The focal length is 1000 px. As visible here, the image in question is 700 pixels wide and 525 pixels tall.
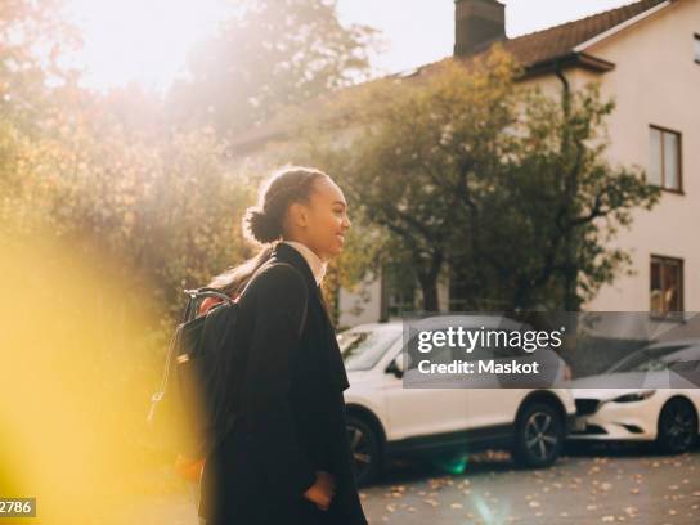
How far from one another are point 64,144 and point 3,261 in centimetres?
168

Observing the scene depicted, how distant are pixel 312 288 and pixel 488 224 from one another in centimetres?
1406

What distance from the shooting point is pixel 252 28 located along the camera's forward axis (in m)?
40.7

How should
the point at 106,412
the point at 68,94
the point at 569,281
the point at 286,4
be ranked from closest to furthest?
the point at 106,412 → the point at 569,281 → the point at 68,94 → the point at 286,4

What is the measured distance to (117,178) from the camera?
40.1ft

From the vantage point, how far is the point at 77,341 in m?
12.2

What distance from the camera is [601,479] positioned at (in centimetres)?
1119

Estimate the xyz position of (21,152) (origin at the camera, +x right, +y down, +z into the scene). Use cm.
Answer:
(-456, -153, 1380)

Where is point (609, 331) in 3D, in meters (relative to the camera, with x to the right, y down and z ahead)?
(5.10, 1.35, 19.80)

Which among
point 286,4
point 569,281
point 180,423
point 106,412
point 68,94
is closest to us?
point 180,423

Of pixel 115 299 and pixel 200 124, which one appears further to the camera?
pixel 200 124

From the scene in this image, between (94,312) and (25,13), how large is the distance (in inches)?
327

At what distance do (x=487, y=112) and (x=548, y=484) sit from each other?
7566mm

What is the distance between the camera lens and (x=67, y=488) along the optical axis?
31.9 feet

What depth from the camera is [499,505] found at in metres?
9.51

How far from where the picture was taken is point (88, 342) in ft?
40.2

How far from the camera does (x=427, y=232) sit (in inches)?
692

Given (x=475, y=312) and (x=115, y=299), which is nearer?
(x=115, y=299)

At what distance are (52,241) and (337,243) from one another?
374 inches

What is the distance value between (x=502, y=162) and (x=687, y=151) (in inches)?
371

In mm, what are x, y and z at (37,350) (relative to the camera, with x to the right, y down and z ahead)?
(-3789, 1070, 12090)

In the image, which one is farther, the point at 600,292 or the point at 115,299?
the point at 600,292

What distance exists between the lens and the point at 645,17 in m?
23.7
